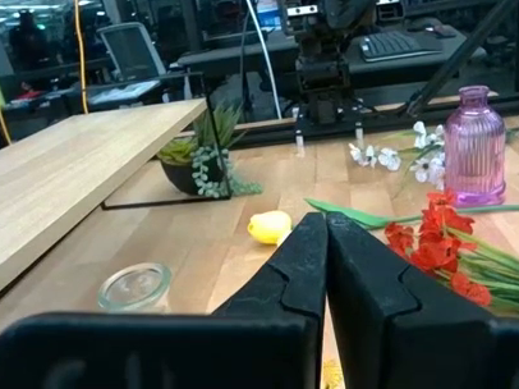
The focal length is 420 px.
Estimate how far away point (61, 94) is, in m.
2.093
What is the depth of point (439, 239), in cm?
34.9
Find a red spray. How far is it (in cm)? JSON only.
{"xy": [440, 236], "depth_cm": 35.6}
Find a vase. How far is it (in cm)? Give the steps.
Pixel: (474, 147)
Opposite edges: (474, 86), (474, 205)
Size in the image = 205 − 86 = 119 px
Physical size ≈ 12.9 cm
Depth = focal length × physical size / size in the image = 420 × 12.9 / 119 = 45.5 cm
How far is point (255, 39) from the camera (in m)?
1.096
